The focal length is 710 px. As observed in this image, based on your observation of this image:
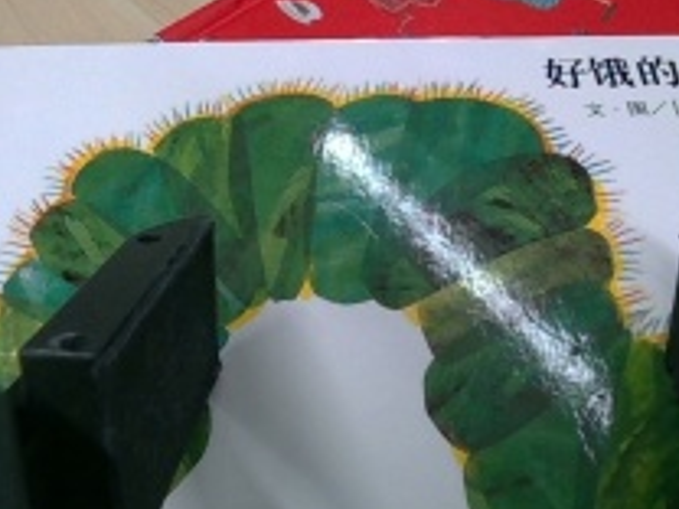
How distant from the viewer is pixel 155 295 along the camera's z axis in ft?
0.224

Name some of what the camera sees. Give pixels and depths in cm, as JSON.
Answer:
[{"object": "white book", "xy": [370, 128], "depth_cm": 12.9}]

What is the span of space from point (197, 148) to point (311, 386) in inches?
1.96

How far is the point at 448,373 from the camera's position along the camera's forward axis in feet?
0.341

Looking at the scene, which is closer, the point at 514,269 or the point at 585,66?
the point at 514,269

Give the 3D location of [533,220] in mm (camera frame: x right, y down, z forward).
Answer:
(33, -6, 117)

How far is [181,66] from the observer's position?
0.455 feet

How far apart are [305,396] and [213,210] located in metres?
0.036

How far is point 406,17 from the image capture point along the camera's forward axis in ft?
0.540

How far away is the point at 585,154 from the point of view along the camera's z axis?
0.124 meters

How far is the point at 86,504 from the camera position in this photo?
0.062m

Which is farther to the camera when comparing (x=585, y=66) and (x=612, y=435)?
(x=585, y=66)

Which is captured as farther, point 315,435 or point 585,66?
point 585,66

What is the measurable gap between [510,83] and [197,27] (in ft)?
0.260

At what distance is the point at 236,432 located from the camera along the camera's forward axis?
0.332 feet

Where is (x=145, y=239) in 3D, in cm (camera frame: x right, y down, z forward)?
(-2.2, -0.2, 8.2)

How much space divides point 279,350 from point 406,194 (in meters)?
0.035

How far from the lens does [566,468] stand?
96mm
